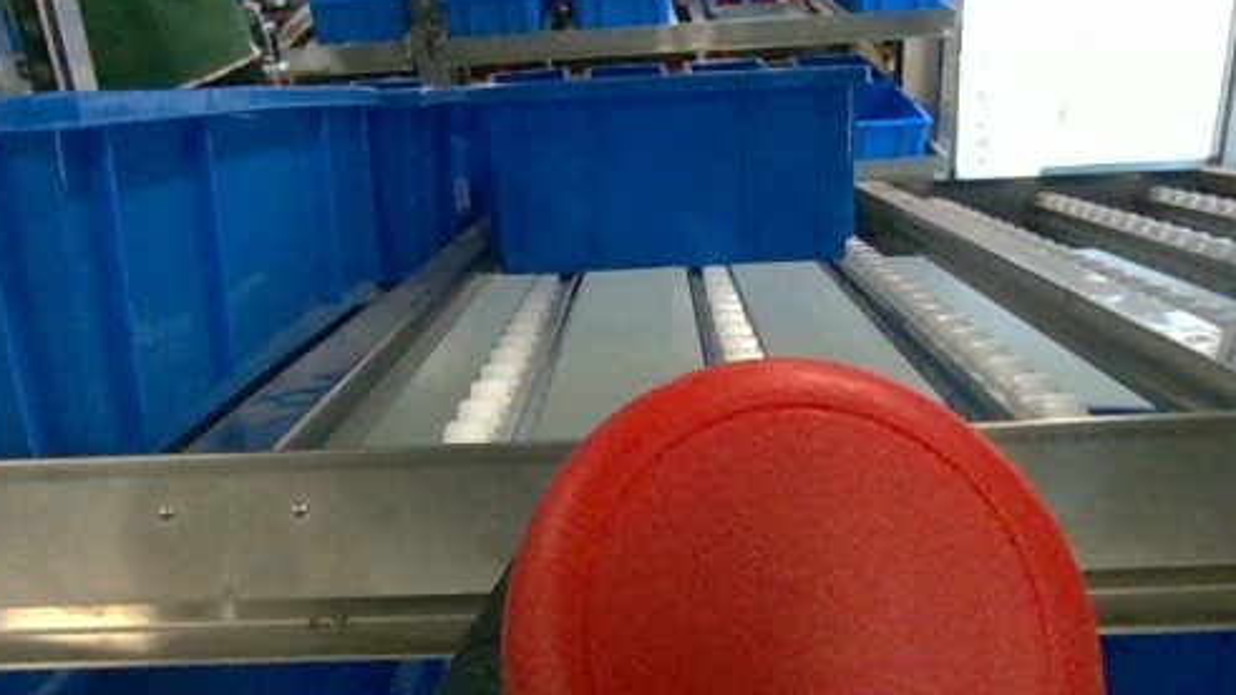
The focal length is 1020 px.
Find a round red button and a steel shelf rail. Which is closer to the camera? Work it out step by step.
Round red button: pixel (806, 633), depth ≈ 6.4 cm
Steel shelf rail: pixel (162, 545), depth ≈ 42.2 cm
Comparison: 6.4 < 42.2
Closer to the camera: round red button
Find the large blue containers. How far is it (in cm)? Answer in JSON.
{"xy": [109, 253], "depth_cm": 42.8}
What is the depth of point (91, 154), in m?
0.416
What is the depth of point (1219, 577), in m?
0.431
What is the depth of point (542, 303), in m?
0.803
